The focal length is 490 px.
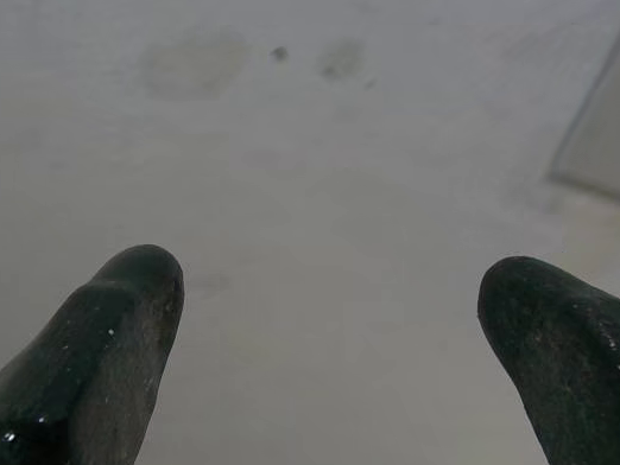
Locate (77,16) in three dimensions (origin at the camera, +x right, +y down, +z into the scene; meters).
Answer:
(-0.158, -0.148, 0.323)

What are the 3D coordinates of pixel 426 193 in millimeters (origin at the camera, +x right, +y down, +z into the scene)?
(78, -26, 321)

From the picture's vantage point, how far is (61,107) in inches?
14.03

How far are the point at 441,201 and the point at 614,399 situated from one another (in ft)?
0.863

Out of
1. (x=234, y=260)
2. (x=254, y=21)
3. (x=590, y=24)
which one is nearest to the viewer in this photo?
(x=590, y=24)

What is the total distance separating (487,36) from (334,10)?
8.9 cm

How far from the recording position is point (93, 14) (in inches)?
12.60

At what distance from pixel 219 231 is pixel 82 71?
151 millimetres

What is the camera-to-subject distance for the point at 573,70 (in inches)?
10.66

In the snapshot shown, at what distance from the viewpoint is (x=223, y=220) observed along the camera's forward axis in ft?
1.205

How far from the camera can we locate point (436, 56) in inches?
11.18

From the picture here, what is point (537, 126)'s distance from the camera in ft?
0.943

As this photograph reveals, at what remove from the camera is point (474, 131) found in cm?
29.7

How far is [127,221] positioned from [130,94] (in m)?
0.104

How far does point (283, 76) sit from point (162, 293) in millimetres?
248

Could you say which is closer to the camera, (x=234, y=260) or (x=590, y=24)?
(x=590, y=24)

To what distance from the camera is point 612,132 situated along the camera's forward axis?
0.913 feet

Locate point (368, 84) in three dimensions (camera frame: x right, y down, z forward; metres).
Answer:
(0.036, -0.092, 0.300)

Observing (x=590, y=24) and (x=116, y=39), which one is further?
(x=116, y=39)

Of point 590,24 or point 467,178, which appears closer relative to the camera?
point 590,24

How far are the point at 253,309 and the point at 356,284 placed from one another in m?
0.092

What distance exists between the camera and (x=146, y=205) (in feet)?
1.239

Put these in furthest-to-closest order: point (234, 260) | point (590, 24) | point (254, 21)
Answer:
point (234, 260), point (254, 21), point (590, 24)
